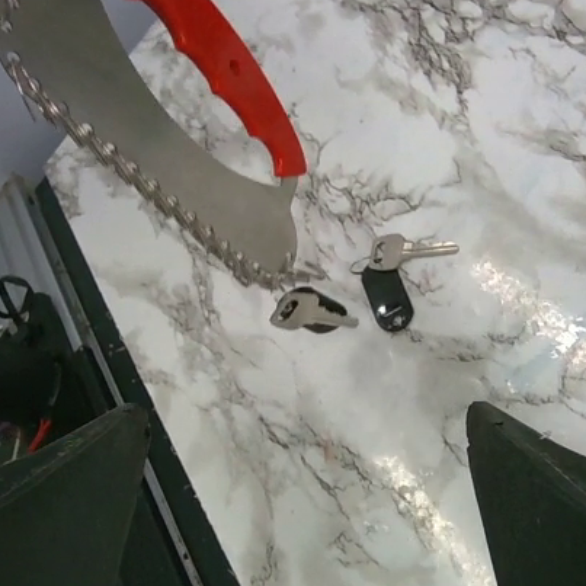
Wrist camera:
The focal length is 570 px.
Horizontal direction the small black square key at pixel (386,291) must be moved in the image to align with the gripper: left.
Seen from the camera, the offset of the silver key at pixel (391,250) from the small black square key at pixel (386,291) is 4 millimetres to the right, 24 millimetres up and 7 millimetres forward.
